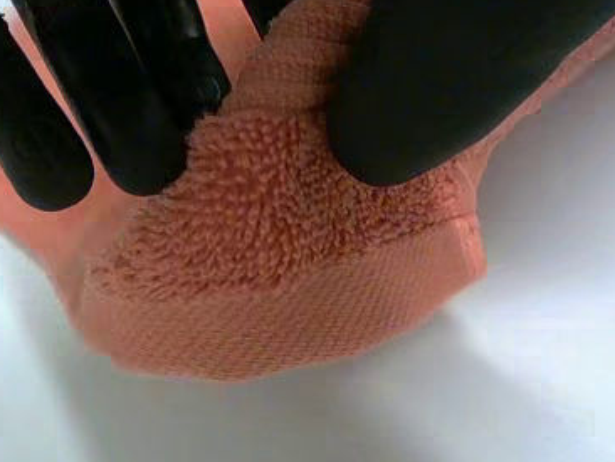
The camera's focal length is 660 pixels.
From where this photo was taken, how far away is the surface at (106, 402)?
The surface at (106, 402) is at a depth of 18.2 cm.
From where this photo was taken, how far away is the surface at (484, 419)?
The surface at (484, 419) is at a depth of 14.8 cm.
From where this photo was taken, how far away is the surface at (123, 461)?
The surface at (123, 461) is at a depth of 17.0 cm.
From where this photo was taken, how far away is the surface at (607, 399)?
The surface at (607, 399) is at a depth of 14.4 cm.
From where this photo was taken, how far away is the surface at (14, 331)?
The surface at (14, 331) is at a depth of 21.2 cm.
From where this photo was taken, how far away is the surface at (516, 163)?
The surface at (516, 163) is at a depth of 18.2 cm.
